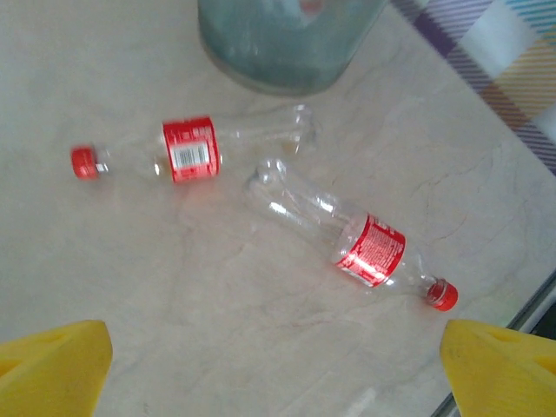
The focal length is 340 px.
### Seen from the camera, which direction should I sweep my arm to get from the bottle at (361, 245) over to the red label at (192, 147): left or right?
Left.

### Suppose the camera faces due south. Is the red label at (192, 147) on the east or west side of the bottle at (361, 245)?
East.

